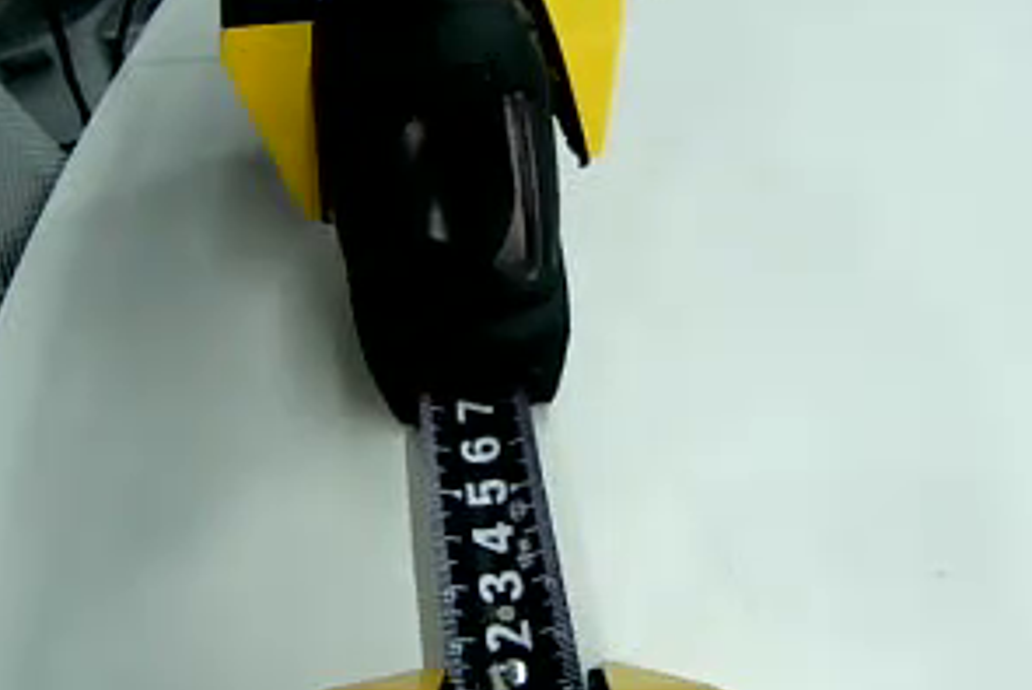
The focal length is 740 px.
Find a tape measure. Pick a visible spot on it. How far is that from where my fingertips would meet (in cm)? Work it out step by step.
Where the fingertips would meet: at (525, 663), depth ≈ 12.5 cm
Tape measure: at (509, 621), depth ≈ 12.4 cm
Ahead = object depth − fingertip depth = 12.4 − 12.5 = -0.1 cm
Right of the fingertips ≈ -0.3 cm
Down from the fingertips ≈ -0.9 cm
Distance = √(ahead² + right² + down²) = √((-0.1)² + (-0.3)² + (-0.9)²) = 1.0 cm
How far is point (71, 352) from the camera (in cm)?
18.6
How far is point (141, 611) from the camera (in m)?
0.14
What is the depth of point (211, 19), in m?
0.32
